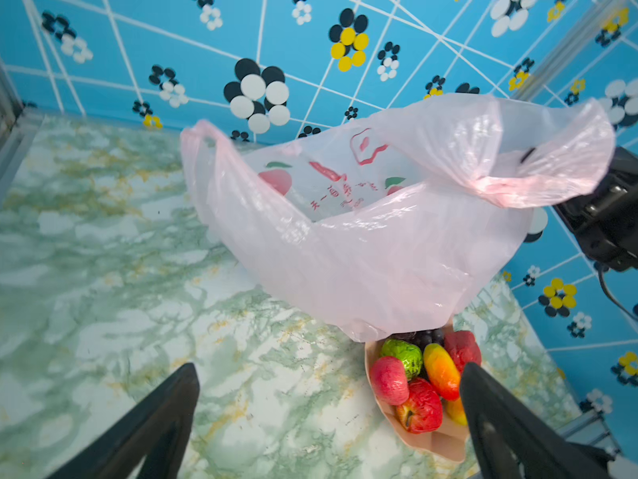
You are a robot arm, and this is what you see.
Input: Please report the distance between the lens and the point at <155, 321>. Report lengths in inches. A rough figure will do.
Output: About 17 in.
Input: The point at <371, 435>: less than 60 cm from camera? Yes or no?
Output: Yes
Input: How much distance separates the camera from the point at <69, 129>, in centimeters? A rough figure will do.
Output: It's about 53 cm away.
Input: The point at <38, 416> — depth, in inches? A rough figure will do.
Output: 13 in or so.
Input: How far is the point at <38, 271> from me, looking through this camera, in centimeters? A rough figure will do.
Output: About 40 cm from the camera.
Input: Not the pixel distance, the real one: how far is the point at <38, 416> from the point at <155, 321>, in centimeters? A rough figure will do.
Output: They're about 14 cm apart.
